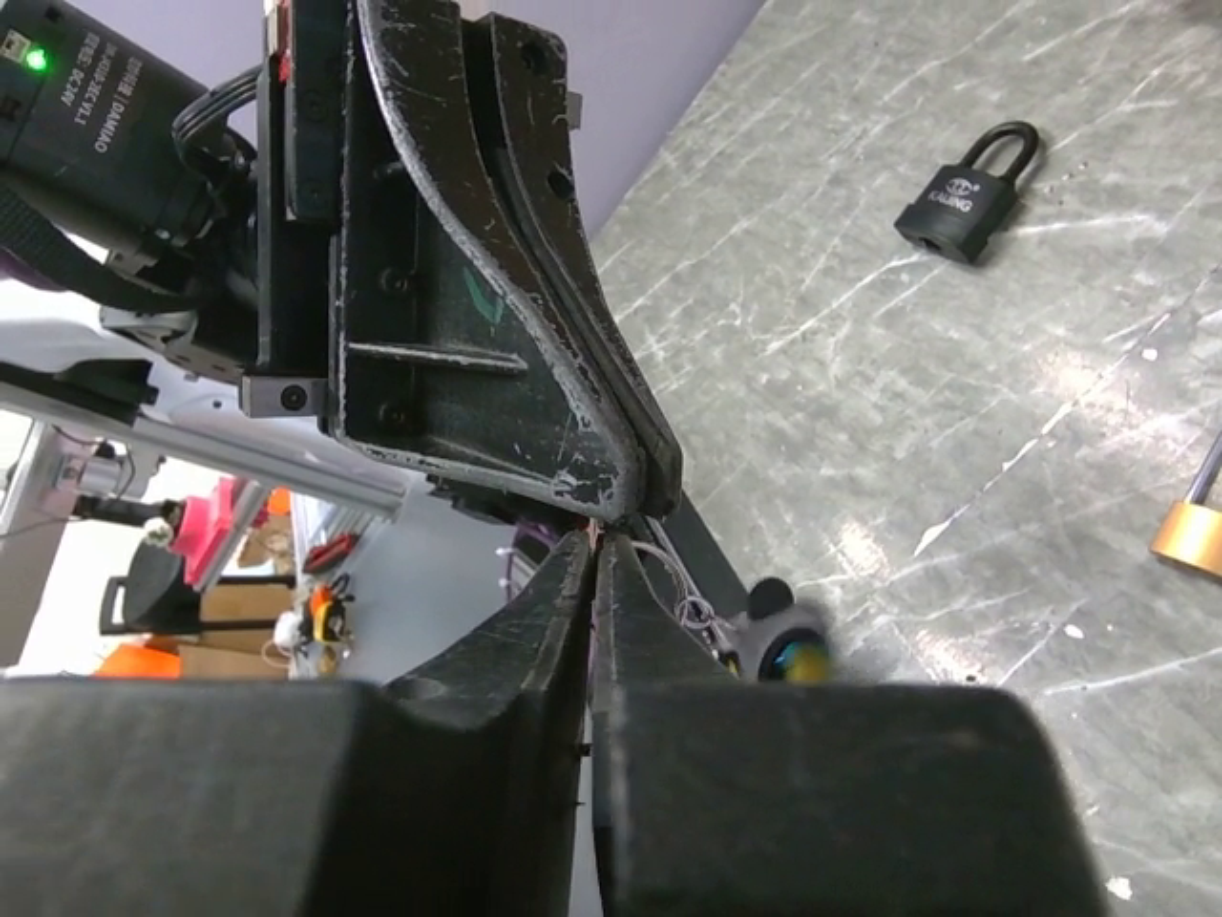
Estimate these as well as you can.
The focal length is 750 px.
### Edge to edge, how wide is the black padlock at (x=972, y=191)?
Roughly 52 mm

